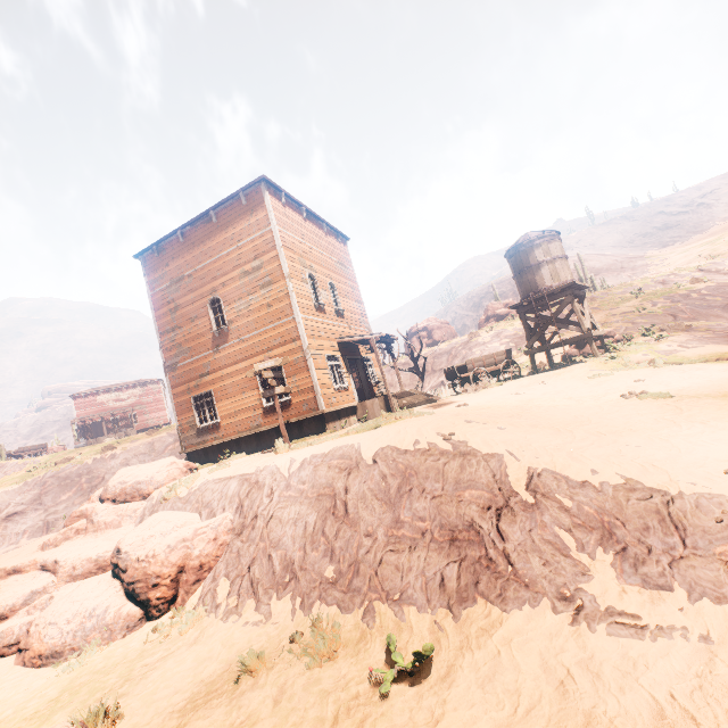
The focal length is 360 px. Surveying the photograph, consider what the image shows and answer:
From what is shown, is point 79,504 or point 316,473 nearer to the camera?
point 316,473

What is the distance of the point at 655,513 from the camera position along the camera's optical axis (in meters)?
4.51

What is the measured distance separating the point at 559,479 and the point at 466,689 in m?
3.00

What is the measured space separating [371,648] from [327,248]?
18194 mm

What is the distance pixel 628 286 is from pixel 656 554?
3740cm

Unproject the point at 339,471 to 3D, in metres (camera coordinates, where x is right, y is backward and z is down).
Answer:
(-0.52, -7.75, 2.29)

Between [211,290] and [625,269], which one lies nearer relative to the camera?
[211,290]

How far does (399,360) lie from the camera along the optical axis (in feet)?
139

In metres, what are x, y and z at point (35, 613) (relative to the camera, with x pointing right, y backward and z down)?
(-7.54, -8.37, 5.74)

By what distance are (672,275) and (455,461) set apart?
37487 mm

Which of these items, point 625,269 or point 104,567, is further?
point 625,269

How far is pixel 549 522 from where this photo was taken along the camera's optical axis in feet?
16.6

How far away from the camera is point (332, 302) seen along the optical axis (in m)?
18.3

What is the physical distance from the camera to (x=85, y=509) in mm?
12188

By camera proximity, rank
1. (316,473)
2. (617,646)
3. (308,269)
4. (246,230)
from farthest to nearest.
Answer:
(308,269)
(246,230)
(316,473)
(617,646)

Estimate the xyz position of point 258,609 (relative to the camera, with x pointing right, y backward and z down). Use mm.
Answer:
(-1864, -6449, 4343)

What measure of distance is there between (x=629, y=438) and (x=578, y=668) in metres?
4.16

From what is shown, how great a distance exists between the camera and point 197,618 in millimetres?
6883

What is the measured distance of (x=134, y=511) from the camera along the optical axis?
36.4 ft

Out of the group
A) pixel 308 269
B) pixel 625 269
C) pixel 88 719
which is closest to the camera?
pixel 88 719

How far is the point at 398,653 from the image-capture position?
14.0ft

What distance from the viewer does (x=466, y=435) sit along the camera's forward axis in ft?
23.6

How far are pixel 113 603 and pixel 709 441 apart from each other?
37.6 feet
